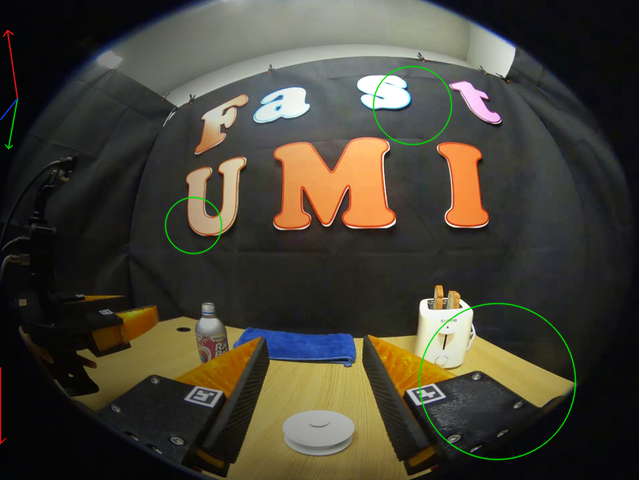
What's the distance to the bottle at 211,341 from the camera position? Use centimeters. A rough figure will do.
Roughly 31 cm.
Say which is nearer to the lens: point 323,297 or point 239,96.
Point 323,297 is nearer.
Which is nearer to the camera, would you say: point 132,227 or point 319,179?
Should be point 319,179.
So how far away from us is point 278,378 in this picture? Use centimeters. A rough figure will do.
Looks like 39 cm.
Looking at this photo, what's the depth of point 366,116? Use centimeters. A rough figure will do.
Roughly 63 cm from the viewpoint.
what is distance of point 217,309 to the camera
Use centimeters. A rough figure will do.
It's about 70 cm away.
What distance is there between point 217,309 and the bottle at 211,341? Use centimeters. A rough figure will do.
It's about 44 cm.
